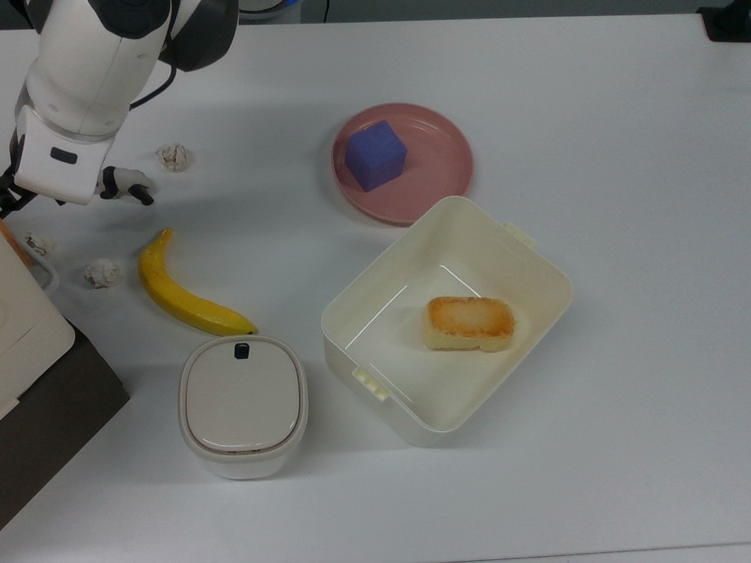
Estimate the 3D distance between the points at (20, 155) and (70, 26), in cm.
12.8
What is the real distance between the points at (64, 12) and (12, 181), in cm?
22.0
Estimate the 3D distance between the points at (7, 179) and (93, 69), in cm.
20.2
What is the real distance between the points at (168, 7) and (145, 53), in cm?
4.1
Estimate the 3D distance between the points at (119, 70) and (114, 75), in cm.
0.6
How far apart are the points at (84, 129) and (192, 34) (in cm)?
12.8
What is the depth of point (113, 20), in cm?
50.5
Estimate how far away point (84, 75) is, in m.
0.534
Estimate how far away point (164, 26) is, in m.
0.531
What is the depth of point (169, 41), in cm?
62.0
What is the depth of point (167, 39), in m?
0.618
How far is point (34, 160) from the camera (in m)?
0.584
